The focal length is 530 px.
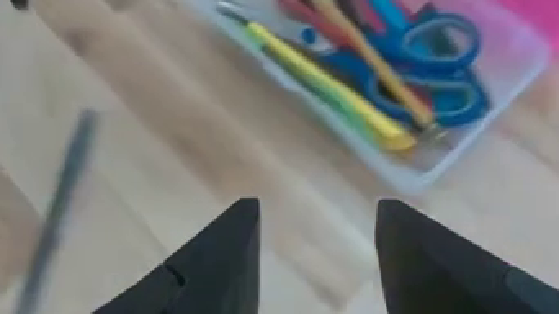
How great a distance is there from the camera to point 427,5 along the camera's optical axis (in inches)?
14.53

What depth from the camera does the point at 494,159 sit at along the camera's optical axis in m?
0.335

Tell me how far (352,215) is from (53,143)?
20.2 cm

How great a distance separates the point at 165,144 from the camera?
0.350 metres

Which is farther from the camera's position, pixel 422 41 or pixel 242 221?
pixel 422 41

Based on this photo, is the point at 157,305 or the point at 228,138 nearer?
the point at 157,305

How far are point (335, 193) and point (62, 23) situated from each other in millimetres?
242

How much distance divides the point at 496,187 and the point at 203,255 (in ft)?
0.943

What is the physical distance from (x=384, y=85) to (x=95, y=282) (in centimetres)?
21.2

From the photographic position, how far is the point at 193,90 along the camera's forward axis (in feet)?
1.197

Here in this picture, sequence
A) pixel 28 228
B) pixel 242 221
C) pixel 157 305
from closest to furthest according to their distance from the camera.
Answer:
pixel 157 305 < pixel 242 221 < pixel 28 228

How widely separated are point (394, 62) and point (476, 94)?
5.3cm

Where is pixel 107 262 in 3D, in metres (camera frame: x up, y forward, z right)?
(-0.063, 0.320, -0.103)

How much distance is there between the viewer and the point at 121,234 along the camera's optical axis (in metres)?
0.326

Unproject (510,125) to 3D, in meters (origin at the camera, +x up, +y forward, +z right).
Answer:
(0.021, 0.344, 0.148)

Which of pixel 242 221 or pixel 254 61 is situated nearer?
pixel 242 221

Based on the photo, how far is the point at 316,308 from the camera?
0.305m

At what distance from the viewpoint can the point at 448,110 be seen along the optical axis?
326mm

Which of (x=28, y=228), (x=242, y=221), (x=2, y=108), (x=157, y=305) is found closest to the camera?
(x=157, y=305)

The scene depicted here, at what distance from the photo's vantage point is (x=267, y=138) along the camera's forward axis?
34.8 cm

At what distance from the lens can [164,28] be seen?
1.270 ft

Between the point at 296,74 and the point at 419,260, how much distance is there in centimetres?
27.1

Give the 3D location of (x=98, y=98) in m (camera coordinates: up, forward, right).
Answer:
(0.040, 0.366, -0.125)
